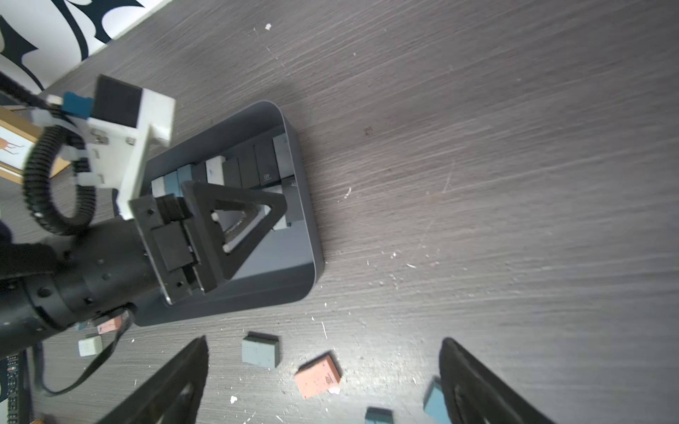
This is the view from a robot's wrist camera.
Input: Based on this photo, does the end effector appear left of the salmon eraser at 319,377?
(1) Yes (2) No
Output: (2)
Input: Quick check: if the gripper pushes 4cm straight ahead, do the fingertips stop short of the salmon eraser at 319,377?
(1) No (2) Yes
Output: (2)
Input: Assuming the gripper stays put, which way should the grey eraser at 260,349 be moved to align with it? Choose left or right.
(1) right (2) left
Output: (1)
Input: If the gripper were moved 29cm forward, would its fingertips pass beyond the grey eraser at 260,349?
(1) No (2) Yes
Output: (2)
Input: In which vertical direction within the image would the gripper move toward the salmon eraser at 319,377?
(1) up (2) down
Output: (2)
